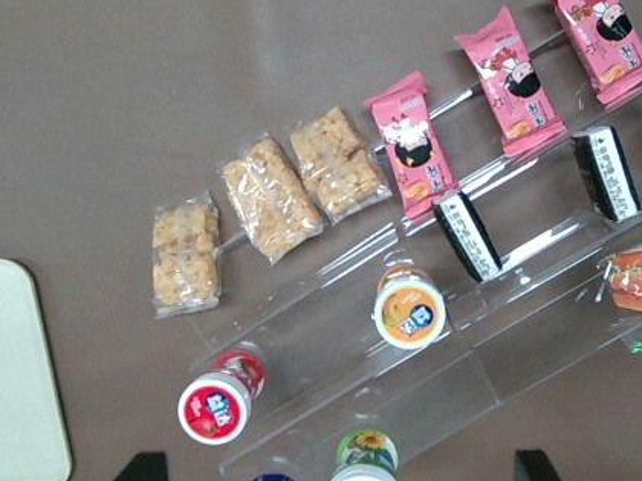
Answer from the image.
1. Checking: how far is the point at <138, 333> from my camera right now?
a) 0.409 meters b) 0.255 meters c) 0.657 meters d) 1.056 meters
c
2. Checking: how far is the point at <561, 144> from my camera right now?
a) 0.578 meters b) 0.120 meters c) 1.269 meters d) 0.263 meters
a
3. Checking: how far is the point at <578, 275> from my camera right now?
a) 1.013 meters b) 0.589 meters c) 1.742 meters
b
